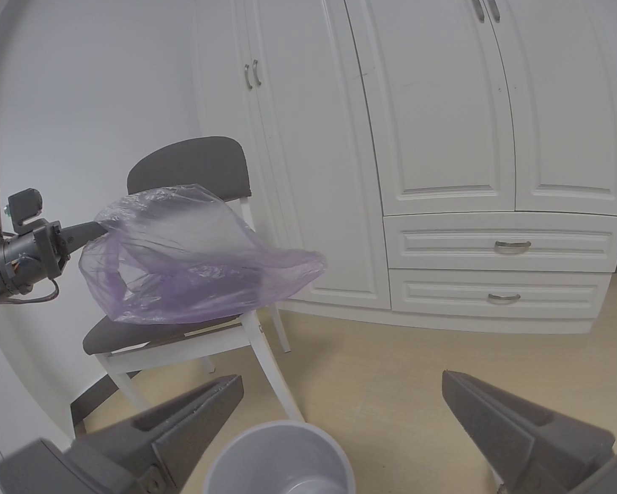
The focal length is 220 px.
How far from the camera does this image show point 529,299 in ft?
1.555

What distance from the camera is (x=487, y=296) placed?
0.557 m

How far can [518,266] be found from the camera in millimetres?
471

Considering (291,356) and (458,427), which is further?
(291,356)

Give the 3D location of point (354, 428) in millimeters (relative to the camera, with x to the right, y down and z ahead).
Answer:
(107, 467, 447)

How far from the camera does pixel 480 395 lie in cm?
5.2

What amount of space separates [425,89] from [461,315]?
2.412ft

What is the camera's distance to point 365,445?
39.3cm

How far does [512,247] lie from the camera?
1.538 ft

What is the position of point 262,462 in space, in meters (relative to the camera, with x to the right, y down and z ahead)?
(-0.101, 0.389, 0.293)

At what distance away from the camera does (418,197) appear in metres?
0.591

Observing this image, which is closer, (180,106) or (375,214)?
(375,214)

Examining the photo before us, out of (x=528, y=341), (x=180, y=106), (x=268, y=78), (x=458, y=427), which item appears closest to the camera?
(x=458, y=427)

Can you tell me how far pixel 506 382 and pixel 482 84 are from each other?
830mm

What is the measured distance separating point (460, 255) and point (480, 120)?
0.393 meters

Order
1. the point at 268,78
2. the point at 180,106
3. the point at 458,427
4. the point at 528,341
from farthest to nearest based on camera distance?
the point at 180,106 > the point at 268,78 > the point at 528,341 > the point at 458,427

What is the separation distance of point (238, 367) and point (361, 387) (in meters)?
0.480

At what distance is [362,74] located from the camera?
0.549 meters

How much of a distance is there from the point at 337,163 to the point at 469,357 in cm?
76.9

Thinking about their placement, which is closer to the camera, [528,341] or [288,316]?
[528,341]

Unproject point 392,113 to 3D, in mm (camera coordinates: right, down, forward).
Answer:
(228, -389, 551)

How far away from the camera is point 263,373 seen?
0.717 metres

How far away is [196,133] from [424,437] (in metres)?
1.523
